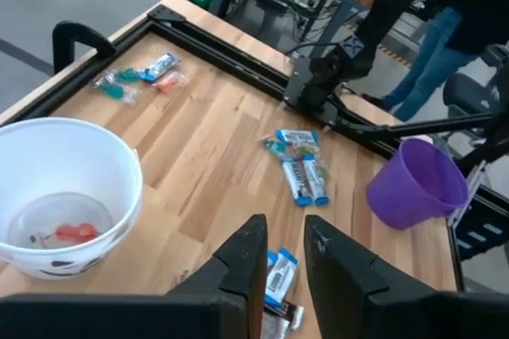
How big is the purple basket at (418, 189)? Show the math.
Actual span ≈ 16.3 cm
Edges: (392, 226), (446, 155)
Apparent span = sqrt((446 - 392)^2 + (226 - 155)^2) = 89 px
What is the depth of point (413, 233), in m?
0.624
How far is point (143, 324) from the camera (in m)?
0.035
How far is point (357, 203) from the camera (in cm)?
61.2
